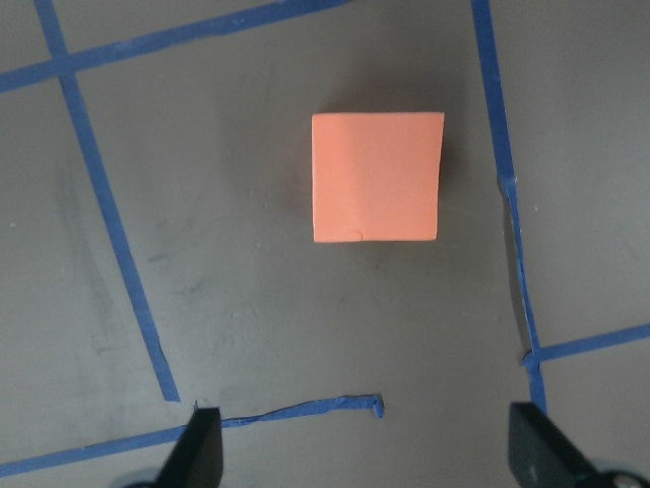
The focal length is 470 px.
What's the spacing between the jaw tips and the orange block @ x=376, y=162? [cm] Just the number.
Answer: 11.5
